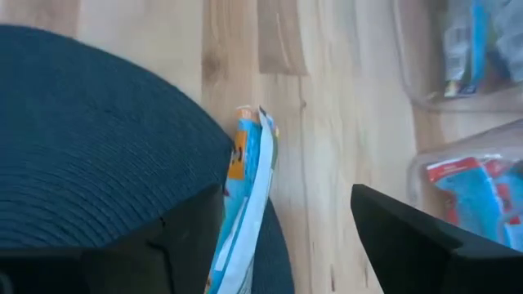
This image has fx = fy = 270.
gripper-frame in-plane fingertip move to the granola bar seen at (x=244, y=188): 2.1 cm left and 2.5 cm down.
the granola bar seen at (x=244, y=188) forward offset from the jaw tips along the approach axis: 4.9 cm.
